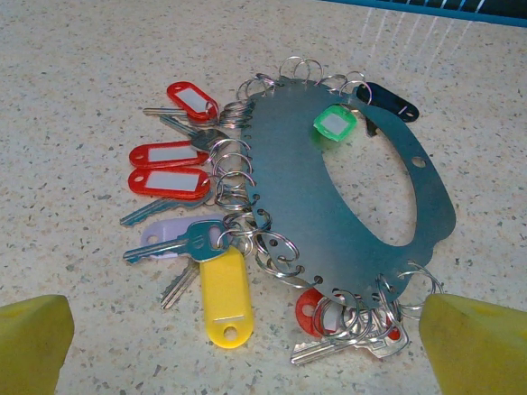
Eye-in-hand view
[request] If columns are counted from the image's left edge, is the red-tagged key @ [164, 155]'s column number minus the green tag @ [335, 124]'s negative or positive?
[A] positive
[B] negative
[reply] [B] negative
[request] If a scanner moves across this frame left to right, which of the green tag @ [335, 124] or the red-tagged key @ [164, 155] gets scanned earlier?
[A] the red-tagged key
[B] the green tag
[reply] [A] the red-tagged key
